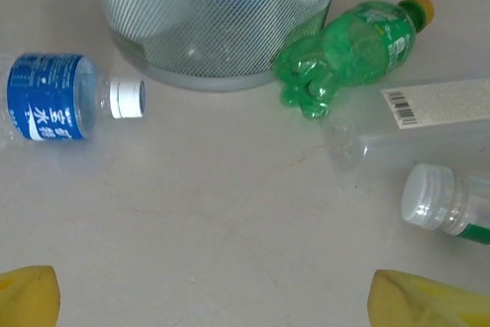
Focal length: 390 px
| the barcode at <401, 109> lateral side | Right. |
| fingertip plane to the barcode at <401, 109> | 16.7 cm. |
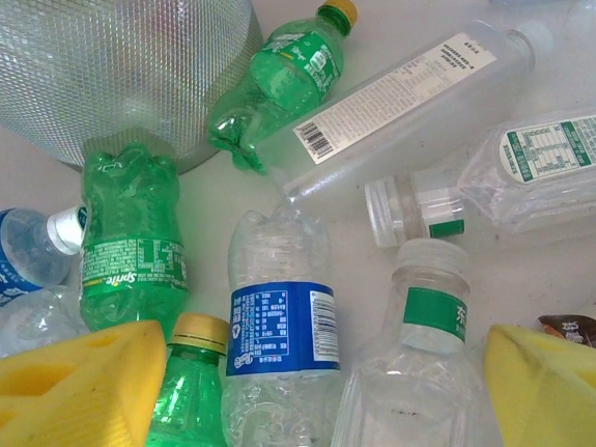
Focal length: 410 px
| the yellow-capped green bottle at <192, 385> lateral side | Left. |
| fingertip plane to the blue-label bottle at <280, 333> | 7.2 cm. |
